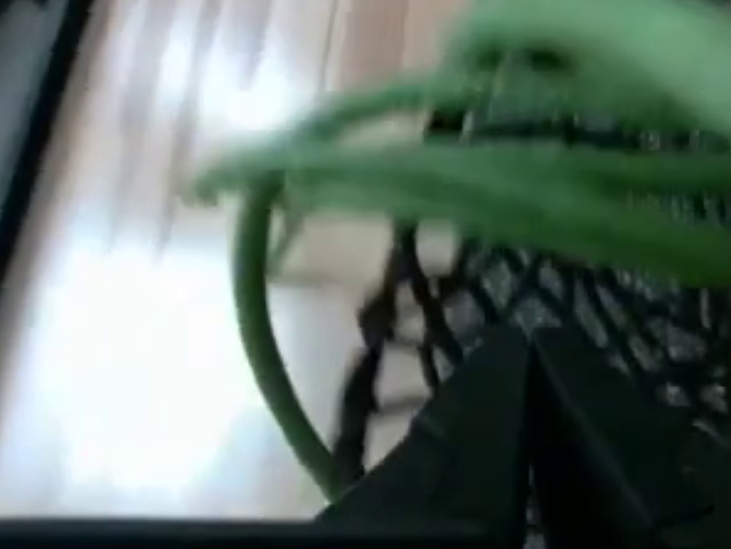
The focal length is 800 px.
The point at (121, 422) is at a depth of 14.5in.
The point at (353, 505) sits 2.4in from the camera.
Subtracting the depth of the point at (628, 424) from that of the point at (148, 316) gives 12.4in.
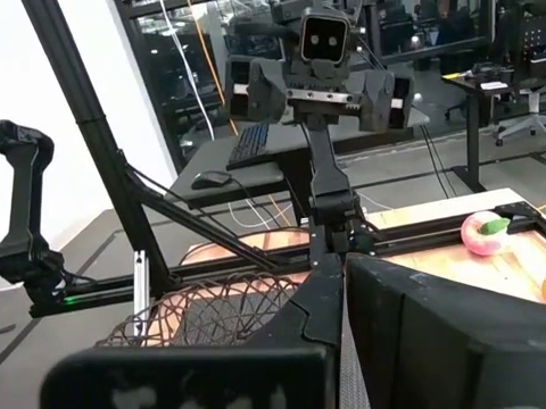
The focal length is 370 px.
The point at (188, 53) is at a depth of 141.1in.
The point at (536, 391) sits 1.3in from the camera.
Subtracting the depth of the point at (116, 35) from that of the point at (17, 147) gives -107.2in.
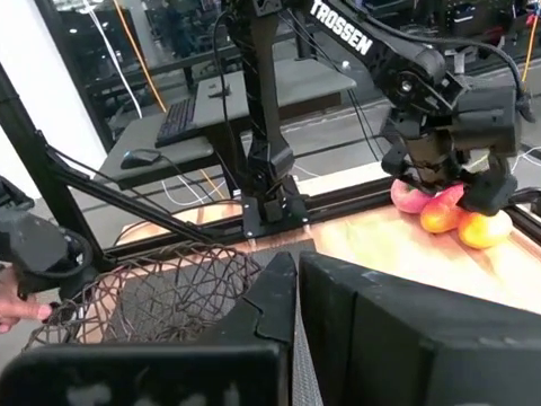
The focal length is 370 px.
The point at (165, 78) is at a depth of 135.7in.
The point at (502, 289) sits 19.0in from the camera.
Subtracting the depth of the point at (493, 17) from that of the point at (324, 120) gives 68.6in.
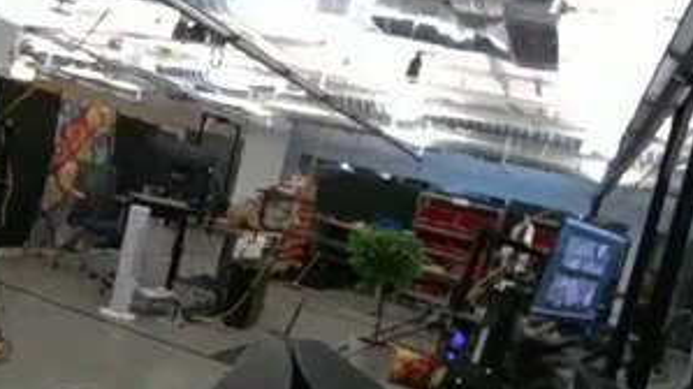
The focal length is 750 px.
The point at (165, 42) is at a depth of 235.7in.
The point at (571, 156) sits 231.1in from the camera.
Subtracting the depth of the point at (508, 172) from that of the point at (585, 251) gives -111.4in.
